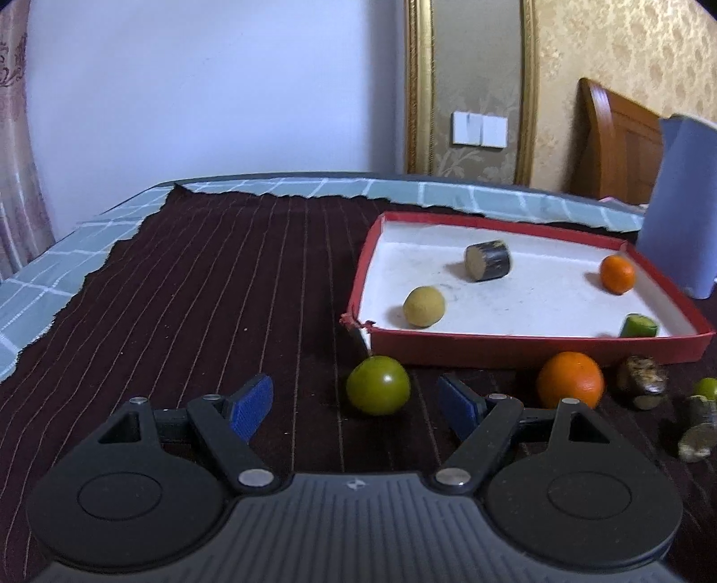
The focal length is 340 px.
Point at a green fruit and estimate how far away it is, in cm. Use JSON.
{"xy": [377, 385], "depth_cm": 16.9}
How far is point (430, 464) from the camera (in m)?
0.152
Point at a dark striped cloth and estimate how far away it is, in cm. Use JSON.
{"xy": [202, 292], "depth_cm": 28.8}
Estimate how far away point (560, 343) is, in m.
0.176
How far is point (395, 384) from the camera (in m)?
0.169
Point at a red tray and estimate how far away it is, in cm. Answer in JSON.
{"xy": [493, 346], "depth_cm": 18.5}
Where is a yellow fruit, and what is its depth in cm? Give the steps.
Location: (424, 306)
Edges: (405, 318), (443, 295)
Apparent span = √((443 - 405)² + (318 - 295)²) = 44 px
Physical span ≈ 3.1 cm
Distance = focal length · physical span / apparent span = 340 · 3.1 / 44 = 24.0 cm
